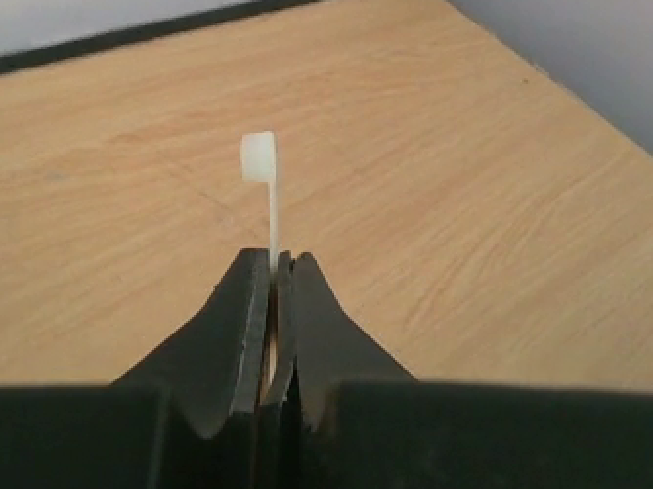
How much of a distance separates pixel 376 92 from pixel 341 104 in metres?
0.038

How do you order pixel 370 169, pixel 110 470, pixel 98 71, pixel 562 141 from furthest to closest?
pixel 562 141
pixel 370 169
pixel 98 71
pixel 110 470

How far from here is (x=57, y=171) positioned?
1.274 ft

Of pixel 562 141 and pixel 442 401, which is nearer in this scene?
pixel 442 401

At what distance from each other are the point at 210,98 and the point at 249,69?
50mm

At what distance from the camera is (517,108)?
60.7 cm

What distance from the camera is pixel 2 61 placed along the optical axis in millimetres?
450

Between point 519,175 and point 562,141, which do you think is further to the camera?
point 562,141

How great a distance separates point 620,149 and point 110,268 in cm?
43.4

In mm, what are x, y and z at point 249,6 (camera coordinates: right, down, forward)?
(-62, -192, 601)

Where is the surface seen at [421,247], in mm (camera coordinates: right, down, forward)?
(54, 1, 453)

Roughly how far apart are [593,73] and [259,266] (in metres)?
0.654

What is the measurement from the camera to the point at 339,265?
42.0 centimetres

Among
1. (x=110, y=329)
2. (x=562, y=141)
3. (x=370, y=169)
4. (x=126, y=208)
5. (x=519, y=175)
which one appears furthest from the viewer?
(x=562, y=141)

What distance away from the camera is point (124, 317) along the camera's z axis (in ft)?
1.135

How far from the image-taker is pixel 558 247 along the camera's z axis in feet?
1.647

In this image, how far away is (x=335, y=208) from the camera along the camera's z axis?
45.0 cm

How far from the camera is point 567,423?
0.114 feet

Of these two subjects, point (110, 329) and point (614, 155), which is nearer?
point (110, 329)

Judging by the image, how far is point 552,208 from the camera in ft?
1.743

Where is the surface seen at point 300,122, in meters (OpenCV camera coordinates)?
(-0.018, -0.080, 0.494)

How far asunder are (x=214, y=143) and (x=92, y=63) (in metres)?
0.094
